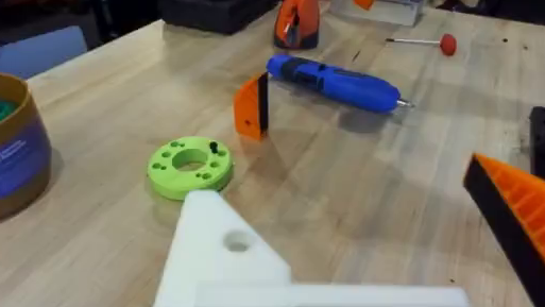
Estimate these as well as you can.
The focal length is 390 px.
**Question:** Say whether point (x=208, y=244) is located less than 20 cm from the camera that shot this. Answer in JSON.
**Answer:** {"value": true}

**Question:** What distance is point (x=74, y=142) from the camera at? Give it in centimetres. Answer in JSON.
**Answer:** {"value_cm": 47.9}

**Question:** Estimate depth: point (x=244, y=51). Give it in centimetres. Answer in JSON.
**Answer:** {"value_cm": 69.0}

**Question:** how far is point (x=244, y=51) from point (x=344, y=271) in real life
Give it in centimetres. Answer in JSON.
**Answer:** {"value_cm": 46.9}

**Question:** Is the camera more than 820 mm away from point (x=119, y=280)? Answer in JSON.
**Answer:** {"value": false}

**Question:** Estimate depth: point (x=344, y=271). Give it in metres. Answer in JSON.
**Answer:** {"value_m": 0.333}

